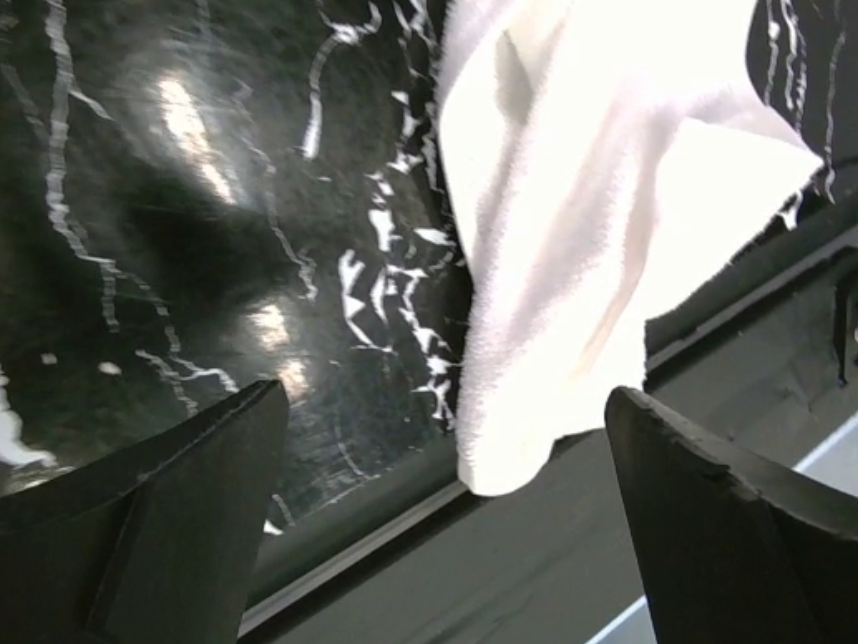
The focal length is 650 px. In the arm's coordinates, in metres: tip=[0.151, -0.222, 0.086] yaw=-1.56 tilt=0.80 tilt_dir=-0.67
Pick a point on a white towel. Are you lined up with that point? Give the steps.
White towel: pixel (585, 168)
Spot straight below the gripper: (315, 323)
Gap right in the picture ~ 0.084 m
Gap up in the picture ~ 0.050 m
Picture right, in the arm's axes = (cos(yaw), sin(yaw)) = (cos(-1.56), sin(-1.56)) = (0.011, -1.000)
Picture up, in the arm's axes = (-sin(yaw), cos(yaw)) = (1.000, 0.011)
Move = gap right * picture right + gap up * picture up = 0.084 * (0.011, -1.000) + 0.050 * (1.000, 0.011) = (0.051, -0.083) m
Target = tip + move = (0.151, -0.222) + (0.051, -0.083) = (0.202, -0.305) m
Distance to move = sqrt(0.051**2 + (-0.083)**2) = 0.097 m
Lined up (within 0.02 m)? 0.097 >= 0.02, so no
